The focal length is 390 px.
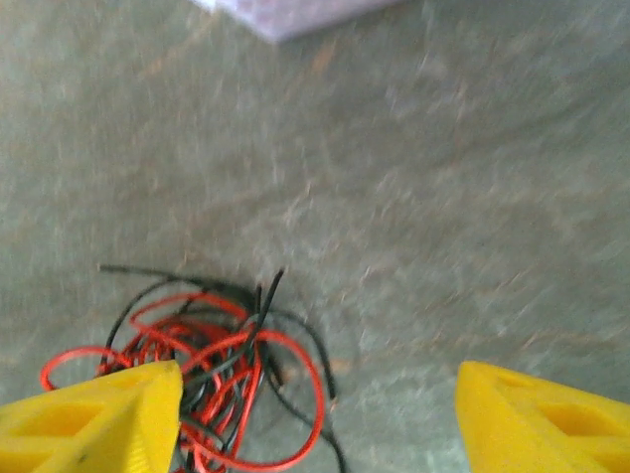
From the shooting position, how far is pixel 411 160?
185mm

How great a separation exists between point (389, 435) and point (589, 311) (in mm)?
99

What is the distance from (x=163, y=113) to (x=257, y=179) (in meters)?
0.117

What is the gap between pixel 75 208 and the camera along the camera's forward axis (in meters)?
0.357

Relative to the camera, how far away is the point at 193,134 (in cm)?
27.5

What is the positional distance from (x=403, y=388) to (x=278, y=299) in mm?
81

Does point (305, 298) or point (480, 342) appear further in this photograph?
point (305, 298)

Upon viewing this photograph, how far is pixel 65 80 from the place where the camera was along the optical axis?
15.61 inches

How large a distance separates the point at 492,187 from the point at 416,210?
34mm

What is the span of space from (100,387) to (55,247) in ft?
1.175

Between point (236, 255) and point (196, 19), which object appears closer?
point (236, 255)

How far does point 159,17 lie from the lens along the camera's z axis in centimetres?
31.5

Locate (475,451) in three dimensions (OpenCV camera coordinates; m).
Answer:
(0.035, 0.046, 0.083)

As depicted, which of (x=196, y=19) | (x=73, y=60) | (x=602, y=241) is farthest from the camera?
(x=73, y=60)

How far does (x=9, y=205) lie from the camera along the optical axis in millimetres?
439

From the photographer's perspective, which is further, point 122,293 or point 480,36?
point 122,293

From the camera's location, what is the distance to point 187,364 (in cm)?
19.1

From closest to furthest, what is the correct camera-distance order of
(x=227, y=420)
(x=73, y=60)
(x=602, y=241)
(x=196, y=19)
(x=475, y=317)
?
(x=602, y=241) → (x=475, y=317) → (x=227, y=420) → (x=196, y=19) → (x=73, y=60)

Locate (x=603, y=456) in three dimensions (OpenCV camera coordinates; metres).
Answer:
(0.043, 0.032, 0.057)

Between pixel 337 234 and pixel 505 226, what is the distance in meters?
0.080

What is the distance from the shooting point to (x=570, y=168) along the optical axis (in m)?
0.149

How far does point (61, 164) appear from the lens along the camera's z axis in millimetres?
381

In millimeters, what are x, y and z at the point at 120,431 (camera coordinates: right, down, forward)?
(-33, 34, 67)
